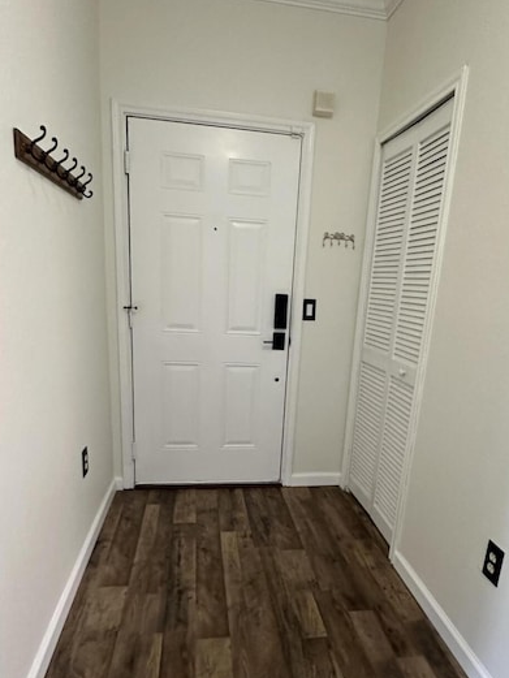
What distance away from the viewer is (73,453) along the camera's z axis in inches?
70.2

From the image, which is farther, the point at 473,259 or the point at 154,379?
the point at 154,379

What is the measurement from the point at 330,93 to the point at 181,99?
0.75 meters

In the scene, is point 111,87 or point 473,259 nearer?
point 473,259

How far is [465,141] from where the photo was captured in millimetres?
1700

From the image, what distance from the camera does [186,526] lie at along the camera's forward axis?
2.22m

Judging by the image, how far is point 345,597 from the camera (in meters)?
1.72

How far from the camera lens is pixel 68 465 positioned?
1707 millimetres

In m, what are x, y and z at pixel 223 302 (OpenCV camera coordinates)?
(-0.17, -0.18, 2.53)

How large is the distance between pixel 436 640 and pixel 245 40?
2.80 meters

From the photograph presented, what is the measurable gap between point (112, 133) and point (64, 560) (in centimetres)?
197

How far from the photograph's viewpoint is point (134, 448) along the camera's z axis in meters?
2.59

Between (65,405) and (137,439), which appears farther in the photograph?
(137,439)

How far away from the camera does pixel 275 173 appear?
2501mm

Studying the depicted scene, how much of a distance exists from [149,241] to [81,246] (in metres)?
0.52

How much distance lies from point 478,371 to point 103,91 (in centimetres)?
214

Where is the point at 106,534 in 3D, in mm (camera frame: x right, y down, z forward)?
(-727, 971, 2133)

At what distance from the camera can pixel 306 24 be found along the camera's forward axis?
243 cm

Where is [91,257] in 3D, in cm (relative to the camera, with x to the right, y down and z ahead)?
(-74, -36, 217)

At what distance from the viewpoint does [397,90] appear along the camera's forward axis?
2.30 m

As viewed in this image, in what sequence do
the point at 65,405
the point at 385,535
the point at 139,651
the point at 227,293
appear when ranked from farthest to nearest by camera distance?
1. the point at 227,293
2. the point at 385,535
3. the point at 65,405
4. the point at 139,651

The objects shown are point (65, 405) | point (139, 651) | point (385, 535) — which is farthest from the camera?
point (385, 535)

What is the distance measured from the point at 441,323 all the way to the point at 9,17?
161cm
